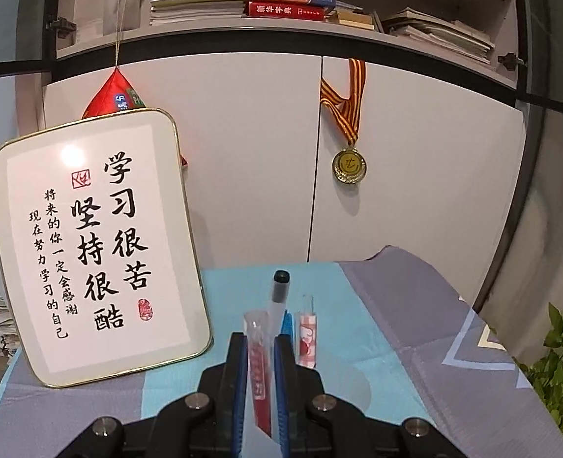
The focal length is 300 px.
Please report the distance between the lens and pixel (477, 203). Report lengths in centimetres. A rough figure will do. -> ~61 centimetres
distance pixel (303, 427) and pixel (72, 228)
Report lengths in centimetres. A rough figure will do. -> ~25 centimetres
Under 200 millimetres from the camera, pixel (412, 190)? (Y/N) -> N
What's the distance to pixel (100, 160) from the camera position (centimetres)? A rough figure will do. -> ~23 centimetres
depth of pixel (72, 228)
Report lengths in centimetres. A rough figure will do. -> ~22 centimetres
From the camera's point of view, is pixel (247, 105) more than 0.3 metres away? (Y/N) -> Y
